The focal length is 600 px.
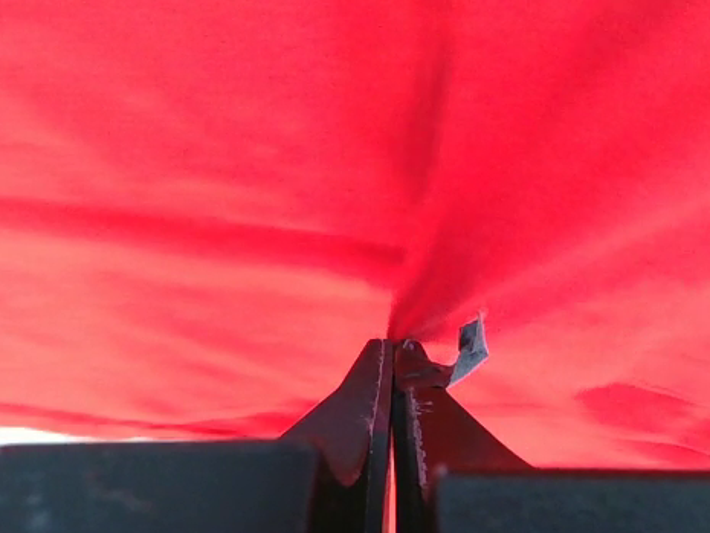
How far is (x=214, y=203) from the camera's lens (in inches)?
6.80

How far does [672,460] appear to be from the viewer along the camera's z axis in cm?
21.8

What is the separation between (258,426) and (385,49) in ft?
0.509

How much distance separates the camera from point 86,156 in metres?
0.169

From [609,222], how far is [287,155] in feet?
0.288

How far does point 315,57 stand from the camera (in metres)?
0.142

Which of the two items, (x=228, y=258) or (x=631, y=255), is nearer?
(x=631, y=255)

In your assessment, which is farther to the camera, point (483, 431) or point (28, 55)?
point (28, 55)

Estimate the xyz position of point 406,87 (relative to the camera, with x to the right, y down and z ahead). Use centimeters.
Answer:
(1.3, -4.3, 14.3)

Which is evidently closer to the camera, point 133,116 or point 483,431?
point 483,431

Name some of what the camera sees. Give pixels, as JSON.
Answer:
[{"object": "pale scrap", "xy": [467, 339]}]

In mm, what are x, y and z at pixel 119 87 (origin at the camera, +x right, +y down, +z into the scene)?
(-58, -45, 155)

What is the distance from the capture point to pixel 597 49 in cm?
13.3

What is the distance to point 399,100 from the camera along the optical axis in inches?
5.73

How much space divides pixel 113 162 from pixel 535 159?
11.3cm

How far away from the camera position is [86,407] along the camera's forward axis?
0.793 ft

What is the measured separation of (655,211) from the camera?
0.503ft
